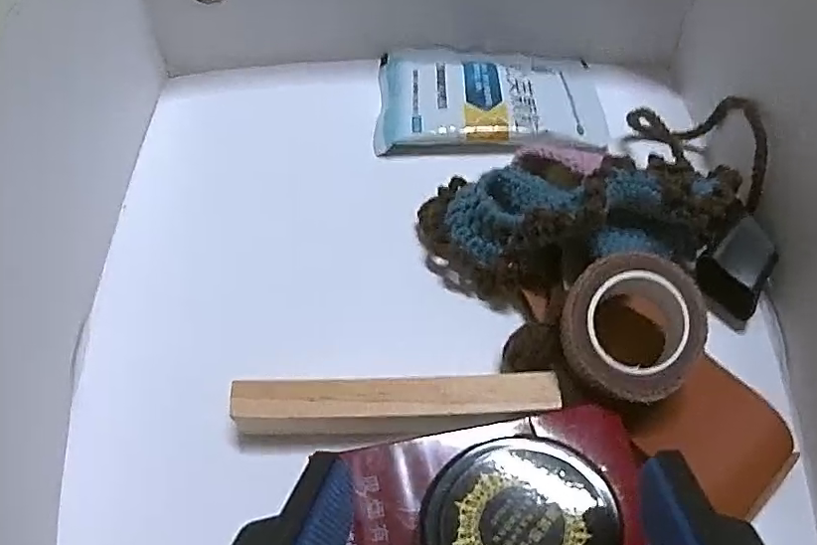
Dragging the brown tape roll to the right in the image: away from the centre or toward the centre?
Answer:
away from the centre
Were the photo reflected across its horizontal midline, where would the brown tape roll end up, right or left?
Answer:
right
